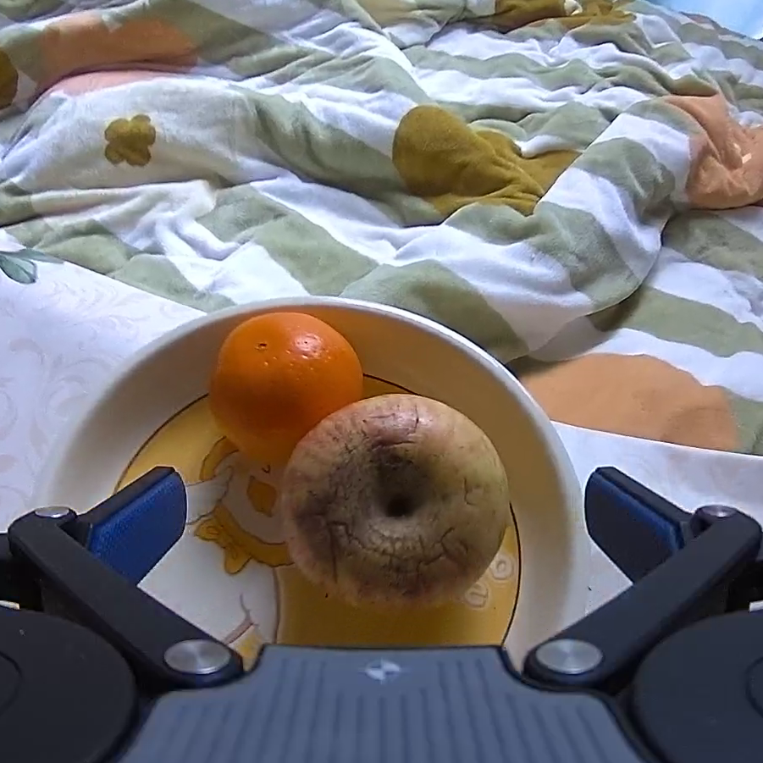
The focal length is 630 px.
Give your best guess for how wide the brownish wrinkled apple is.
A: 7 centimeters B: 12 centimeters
A
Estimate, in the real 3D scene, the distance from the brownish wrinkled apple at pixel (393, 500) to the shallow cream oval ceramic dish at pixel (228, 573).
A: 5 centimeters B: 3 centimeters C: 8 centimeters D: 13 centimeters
C
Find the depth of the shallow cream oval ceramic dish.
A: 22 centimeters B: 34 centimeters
A
